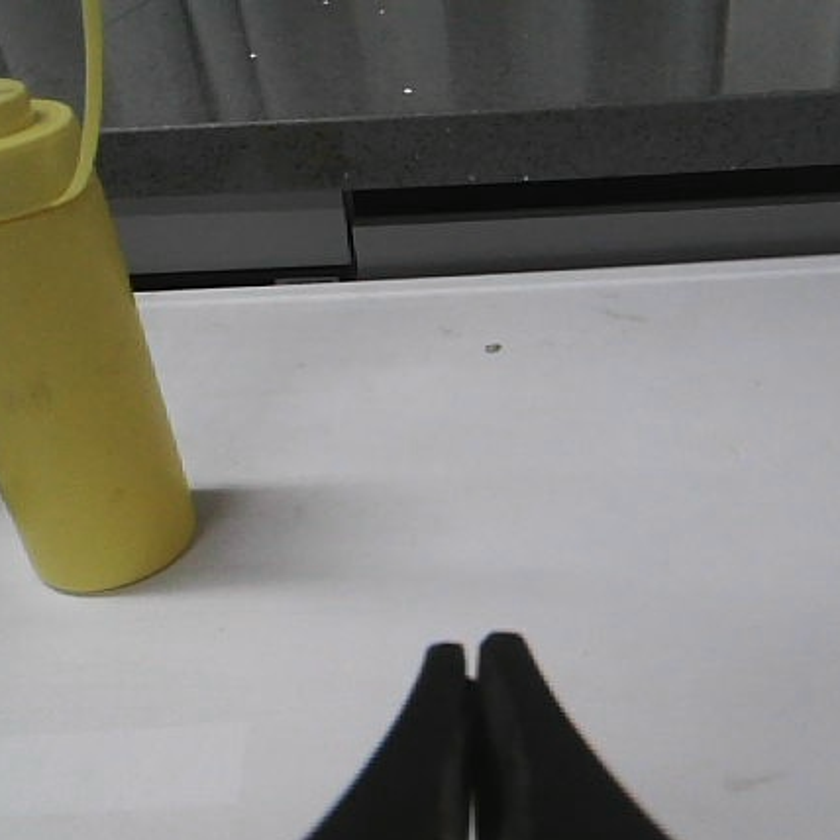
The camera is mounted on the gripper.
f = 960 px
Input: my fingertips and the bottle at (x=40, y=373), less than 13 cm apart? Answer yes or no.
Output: No.
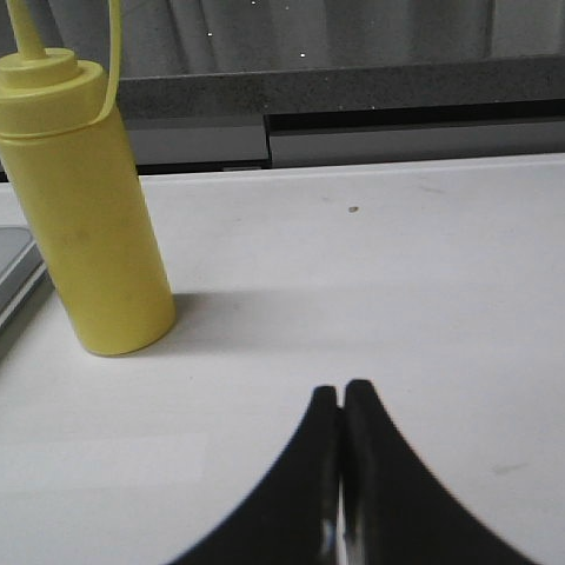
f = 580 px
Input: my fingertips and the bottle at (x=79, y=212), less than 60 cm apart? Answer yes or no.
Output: Yes.
